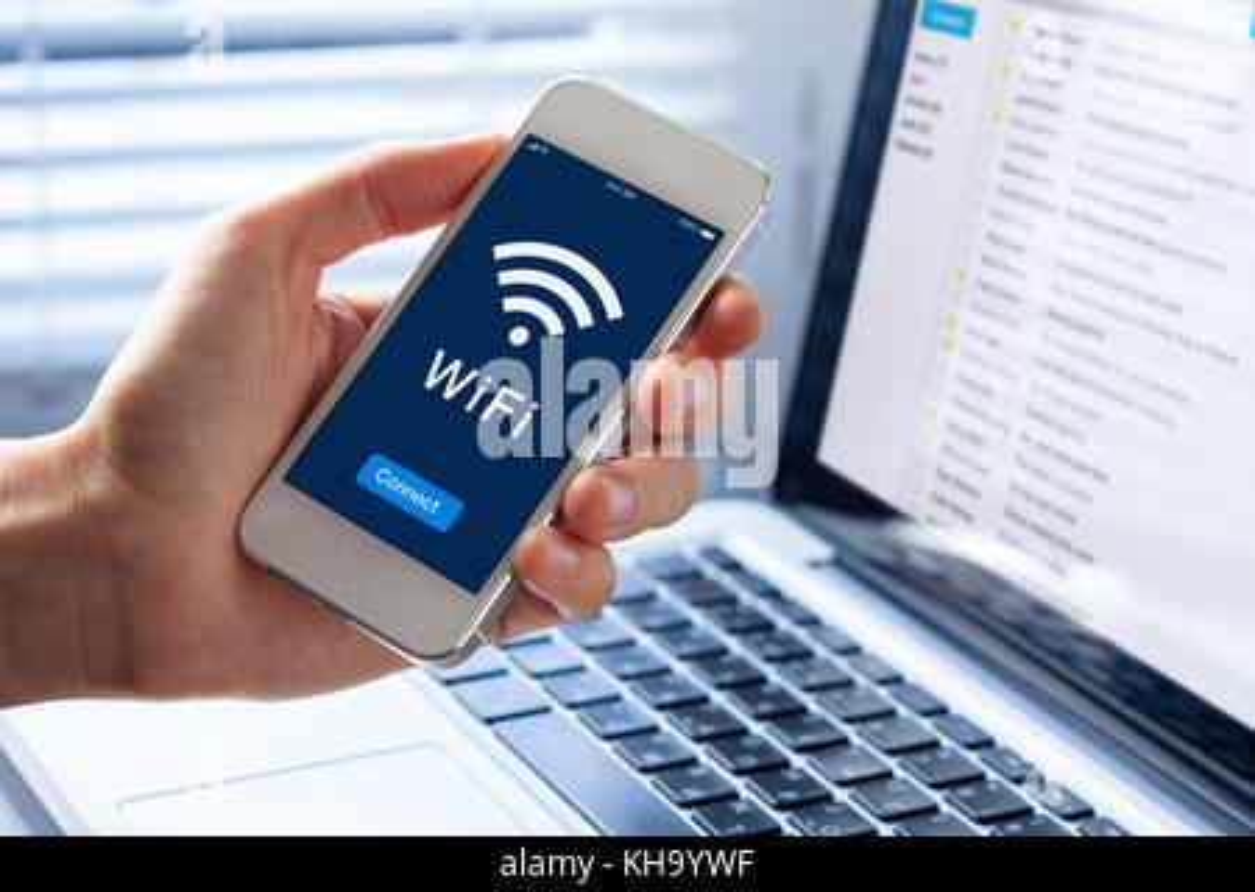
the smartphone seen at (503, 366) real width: 2.3 inches
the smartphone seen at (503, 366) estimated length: 5.4 inches
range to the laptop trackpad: 22.6 inches
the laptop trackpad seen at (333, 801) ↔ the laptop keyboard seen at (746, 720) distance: 4.1 inches
